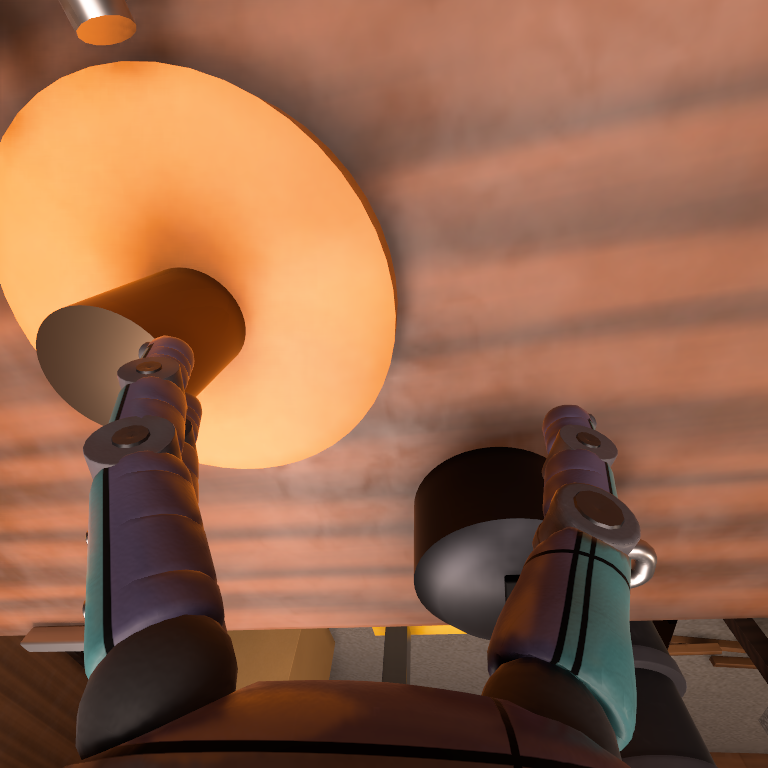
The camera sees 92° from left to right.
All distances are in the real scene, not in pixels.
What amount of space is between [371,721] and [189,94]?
0.528ft

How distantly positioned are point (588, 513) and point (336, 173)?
12.6 cm

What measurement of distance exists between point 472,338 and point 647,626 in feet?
1.504

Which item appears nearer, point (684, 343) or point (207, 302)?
point (207, 302)

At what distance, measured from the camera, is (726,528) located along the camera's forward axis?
22.2 cm

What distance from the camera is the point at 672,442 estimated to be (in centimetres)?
19.5

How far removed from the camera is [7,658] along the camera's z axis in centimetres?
160.2

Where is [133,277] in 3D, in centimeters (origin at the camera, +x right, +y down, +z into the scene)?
(-10.1, -4.3, 14.8)

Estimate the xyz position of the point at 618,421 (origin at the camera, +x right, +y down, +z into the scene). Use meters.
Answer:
(0.121, 0.019, 0.191)

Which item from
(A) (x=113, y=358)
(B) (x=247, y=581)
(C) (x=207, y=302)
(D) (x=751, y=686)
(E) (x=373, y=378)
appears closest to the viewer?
(A) (x=113, y=358)

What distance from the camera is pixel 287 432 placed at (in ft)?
0.595

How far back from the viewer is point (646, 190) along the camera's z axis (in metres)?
0.140

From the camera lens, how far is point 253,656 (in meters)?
1.366

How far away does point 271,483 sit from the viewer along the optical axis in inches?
9.11

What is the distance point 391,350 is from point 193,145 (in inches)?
3.95

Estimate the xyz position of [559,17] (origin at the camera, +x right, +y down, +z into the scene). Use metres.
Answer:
(0.057, -0.118, 0.119)

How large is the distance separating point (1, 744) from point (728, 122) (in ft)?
9.020

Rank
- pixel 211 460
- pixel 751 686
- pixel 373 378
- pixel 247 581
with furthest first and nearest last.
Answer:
pixel 751 686
pixel 247 581
pixel 211 460
pixel 373 378

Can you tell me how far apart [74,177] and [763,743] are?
339.3cm

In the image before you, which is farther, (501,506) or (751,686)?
(751,686)

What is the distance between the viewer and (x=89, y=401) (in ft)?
0.382

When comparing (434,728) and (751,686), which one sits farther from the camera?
(751,686)

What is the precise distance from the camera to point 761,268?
151 millimetres
